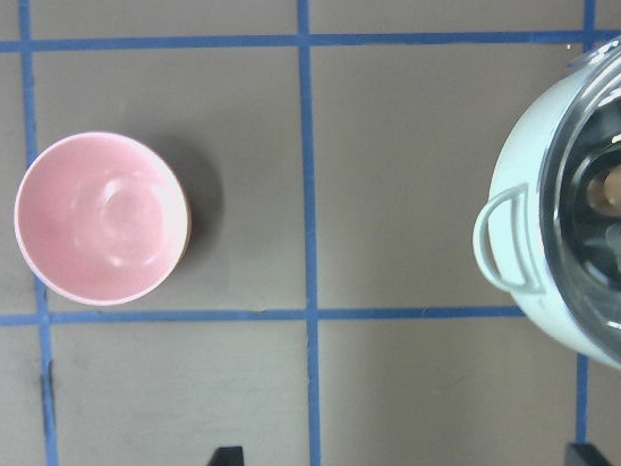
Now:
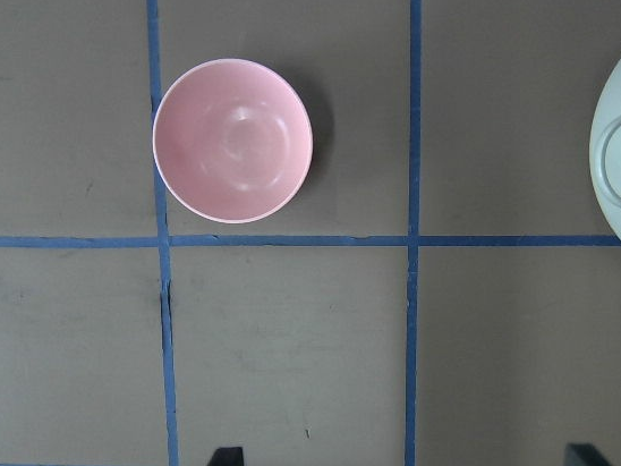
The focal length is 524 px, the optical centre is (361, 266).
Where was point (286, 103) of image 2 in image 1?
[159, 176]
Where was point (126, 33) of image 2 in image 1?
[0, 100]
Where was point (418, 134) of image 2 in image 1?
[313, 202]
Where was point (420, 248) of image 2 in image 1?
[320, 322]
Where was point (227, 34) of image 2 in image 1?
[107, 100]
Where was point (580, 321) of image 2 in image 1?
[492, 396]
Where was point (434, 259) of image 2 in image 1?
[335, 333]
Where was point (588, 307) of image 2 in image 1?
[499, 381]
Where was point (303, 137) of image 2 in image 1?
[179, 211]
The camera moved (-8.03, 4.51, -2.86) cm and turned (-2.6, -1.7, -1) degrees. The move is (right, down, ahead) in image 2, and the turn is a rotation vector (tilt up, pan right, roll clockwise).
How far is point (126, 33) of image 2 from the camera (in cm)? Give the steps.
Same point in image 1: (0, 100)
Lens distortion: small
Without the rotation = (0, 100) rotated by (2.6, 1.7, 1) degrees = (20, 71)
Disparity in x = 20 - 126 = -106 px
Pixels from centre = 20 - 361 = -341 px
Depth = (focal length * move right - pixels from centre * move ahead) / disparity = (524 * (-8.03) - (-341) * (-2.86)) / (-106) = (-4207.72 - 975.26) / (-106) = -5182.98 / (-106) = 48.9 cm
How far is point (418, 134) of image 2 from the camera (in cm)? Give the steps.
Same point in image 1: (313, 202)
Lens distortion: small
Without the rotation = (313, 202) rotated by (2.6, 1.7, 1) degrees = (330, 177)
Disparity in x = 330 - 418 = -88 px
Pixels from centre = 330 - 361 = -31 px
Depth = (focal length * move right - pixels from centre * move ahead) / disparity = (524 * (-8.03) - (-31) * (-2.86)) / (-88) = (-4207.72 - 88.66) / (-88) = -4296.38 / (-88) = 48.8 cm
